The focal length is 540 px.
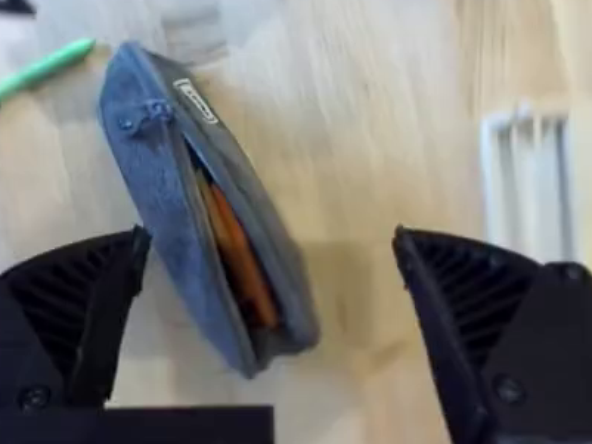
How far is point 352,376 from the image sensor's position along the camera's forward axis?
1.391ft

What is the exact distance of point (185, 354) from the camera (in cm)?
40.1

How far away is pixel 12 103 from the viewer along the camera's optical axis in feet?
1.273

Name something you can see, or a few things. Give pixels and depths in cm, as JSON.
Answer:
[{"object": "pouch", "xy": [207, 235], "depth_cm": 33.3}]

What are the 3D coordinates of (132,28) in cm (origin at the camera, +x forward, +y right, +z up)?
(40.6, -12.6, 14.9)

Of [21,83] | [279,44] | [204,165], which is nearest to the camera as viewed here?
[204,165]

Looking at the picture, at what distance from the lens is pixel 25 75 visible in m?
0.385

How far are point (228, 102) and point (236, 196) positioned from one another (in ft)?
0.407

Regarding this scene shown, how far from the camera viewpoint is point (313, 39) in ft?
1.410

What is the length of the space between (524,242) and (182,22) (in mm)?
319

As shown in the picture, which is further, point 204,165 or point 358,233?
point 358,233

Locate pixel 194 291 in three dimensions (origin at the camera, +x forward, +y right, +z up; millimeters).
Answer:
(353, -67, -46)

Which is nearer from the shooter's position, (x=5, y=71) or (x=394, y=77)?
(x=5, y=71)

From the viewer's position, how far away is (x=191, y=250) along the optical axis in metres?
0.340

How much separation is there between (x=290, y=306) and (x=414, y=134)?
18.7cm

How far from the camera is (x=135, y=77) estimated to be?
334mm

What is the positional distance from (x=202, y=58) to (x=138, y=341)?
0.221 meters

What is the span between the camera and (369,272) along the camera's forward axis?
16.91 inches
